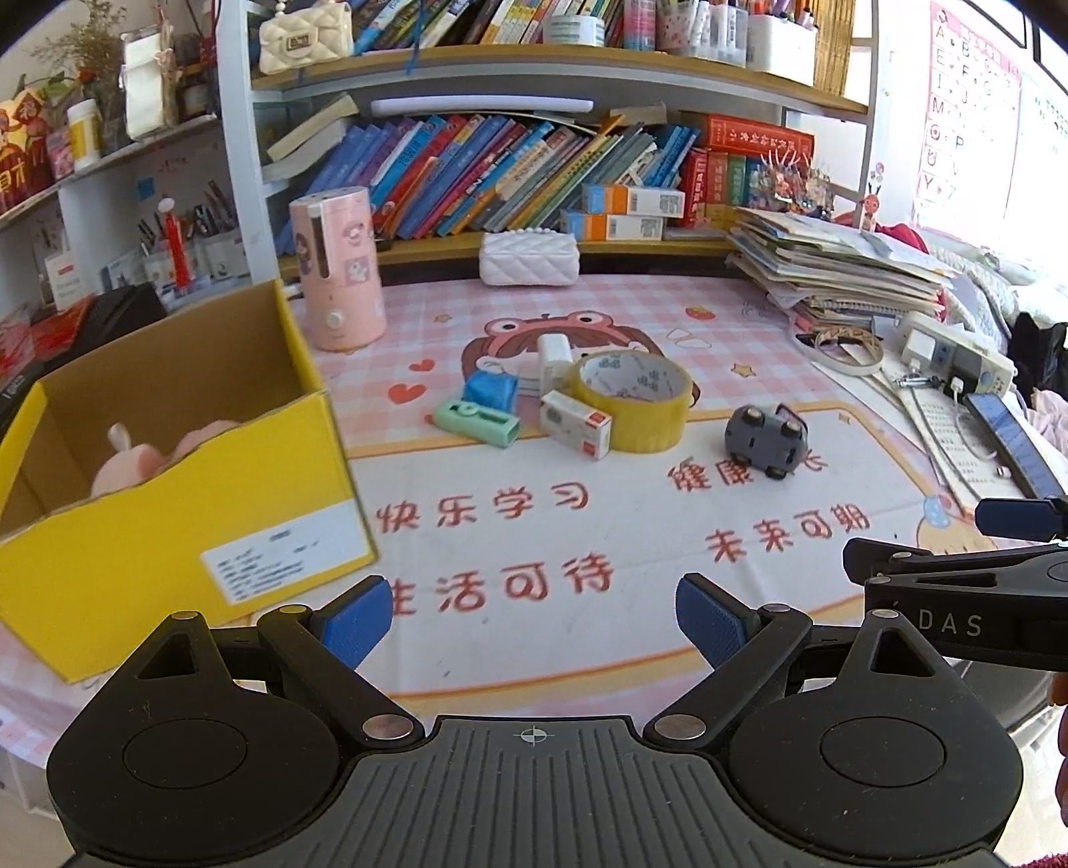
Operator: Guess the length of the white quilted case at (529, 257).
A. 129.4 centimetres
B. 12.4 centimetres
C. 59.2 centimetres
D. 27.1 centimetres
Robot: B. 12.4 centimetres
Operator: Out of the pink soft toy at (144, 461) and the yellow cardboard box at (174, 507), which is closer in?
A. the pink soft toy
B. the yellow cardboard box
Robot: B. the yellow cardboard box
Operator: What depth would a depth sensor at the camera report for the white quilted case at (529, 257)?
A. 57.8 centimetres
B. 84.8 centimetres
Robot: A. 57.8 centimetres
